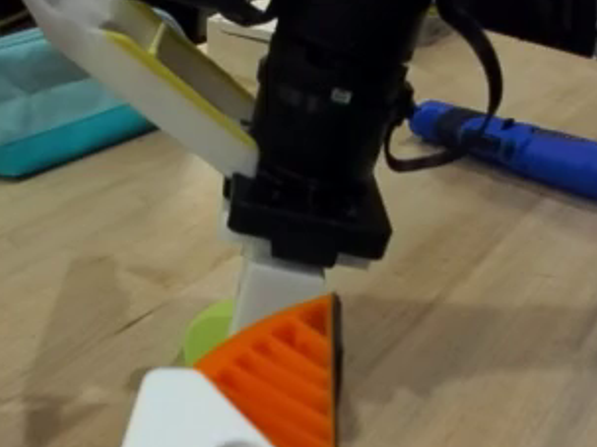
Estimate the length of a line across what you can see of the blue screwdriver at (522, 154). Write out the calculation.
Actual span ≈ 4.5 cm
Edges: (517, 176), (531, 125)
Apparent span = sqrt((531 - 517)^2 + (176 - 125)^2) = 53 px
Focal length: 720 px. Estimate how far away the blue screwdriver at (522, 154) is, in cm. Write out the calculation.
Depth = focal length * actual span / apparent span = 720 * 4.5 / 53 = 61.1 cm
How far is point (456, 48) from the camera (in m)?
0.89
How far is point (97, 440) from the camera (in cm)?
36.0
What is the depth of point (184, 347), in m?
0.41
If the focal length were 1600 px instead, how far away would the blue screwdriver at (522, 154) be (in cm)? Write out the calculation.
Depth = focal length * actual span / apparent span = 1600 * 4.5 / 53 = 135.8 cm
